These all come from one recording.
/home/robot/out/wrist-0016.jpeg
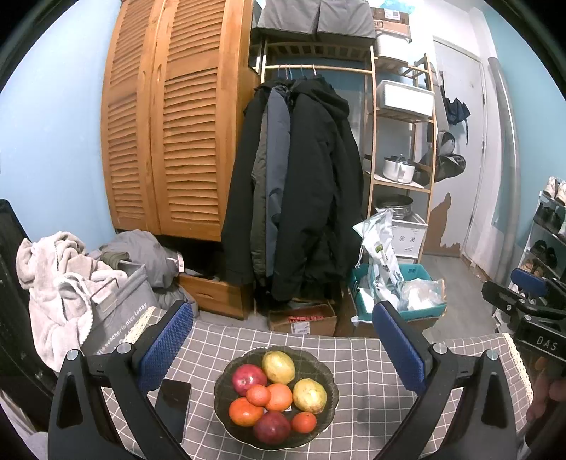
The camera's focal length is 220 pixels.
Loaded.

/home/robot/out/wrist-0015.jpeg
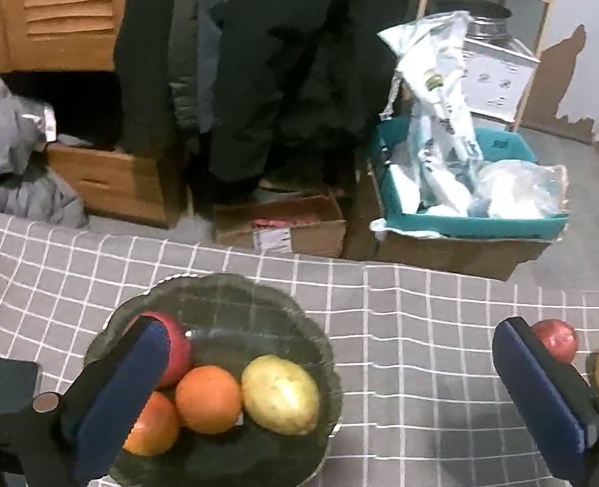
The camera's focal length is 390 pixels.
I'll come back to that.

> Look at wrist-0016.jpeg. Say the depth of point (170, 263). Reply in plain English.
The camera is separated from point (170, 263) by 33.0 inches.
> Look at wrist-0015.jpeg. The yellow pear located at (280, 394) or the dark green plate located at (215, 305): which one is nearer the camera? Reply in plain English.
Out of the yellow pear located at (280, 394) and the dark green plate located at (215, 305), closest to the camera is the yellow pear.
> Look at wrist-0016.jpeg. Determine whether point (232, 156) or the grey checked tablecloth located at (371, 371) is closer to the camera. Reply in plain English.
From the camera's viewpoint, the closer of point (232, 156) and the grey checked tablecloth located at (371, 371) is the grey checked tablecloth located at (371, 371).
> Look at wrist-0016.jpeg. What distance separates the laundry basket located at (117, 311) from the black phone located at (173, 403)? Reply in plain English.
distance from the laundry basket located at (117, 311) to the black phone located at (173, 403) is roughly 11.2 inches
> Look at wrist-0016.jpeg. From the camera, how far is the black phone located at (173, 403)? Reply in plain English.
The camera's distance to the black phone located at (173, 403) comes out to 12.5 inches.
